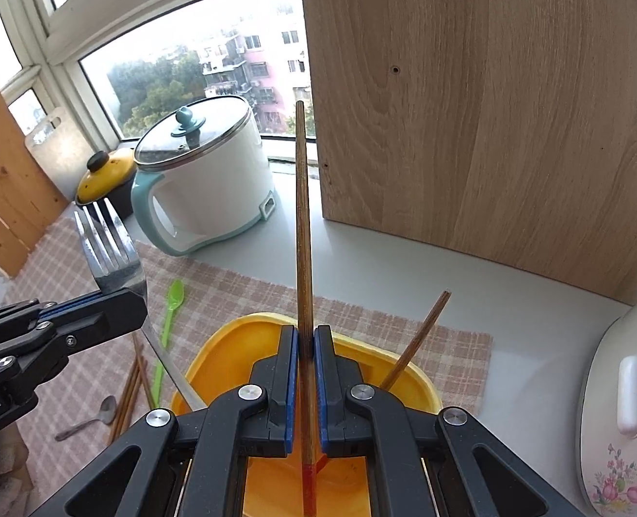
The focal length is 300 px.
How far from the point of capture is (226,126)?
0.309 meters

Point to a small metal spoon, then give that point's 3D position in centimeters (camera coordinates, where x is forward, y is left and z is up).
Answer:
(108, 408), at (26.9, 25.9, -18.9)

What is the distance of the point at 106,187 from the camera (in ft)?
1.363

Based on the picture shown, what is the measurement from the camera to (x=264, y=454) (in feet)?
0.219

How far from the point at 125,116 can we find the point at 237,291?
0.598 metres

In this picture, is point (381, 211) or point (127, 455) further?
point (381, 211)

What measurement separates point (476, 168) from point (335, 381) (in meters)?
0.269

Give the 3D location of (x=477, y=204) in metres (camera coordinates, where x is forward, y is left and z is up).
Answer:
(0.291, -0.174, 0.058)

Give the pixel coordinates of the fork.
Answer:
(110, 245)

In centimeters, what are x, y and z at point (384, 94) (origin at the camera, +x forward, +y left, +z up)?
(25.3, -6.5, 15.7)

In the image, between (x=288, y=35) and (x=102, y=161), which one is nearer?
(x=288, y=35)

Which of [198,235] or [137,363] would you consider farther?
[198,235]

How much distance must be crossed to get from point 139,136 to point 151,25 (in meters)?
0.339

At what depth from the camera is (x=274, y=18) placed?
1.037ft

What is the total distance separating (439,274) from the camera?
1.093 feet

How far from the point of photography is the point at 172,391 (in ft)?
0.937

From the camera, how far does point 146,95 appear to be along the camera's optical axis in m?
0.501

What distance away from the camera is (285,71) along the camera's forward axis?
0.390 meters

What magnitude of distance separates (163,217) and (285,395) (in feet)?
1.181

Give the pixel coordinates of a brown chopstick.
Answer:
(302, 226)
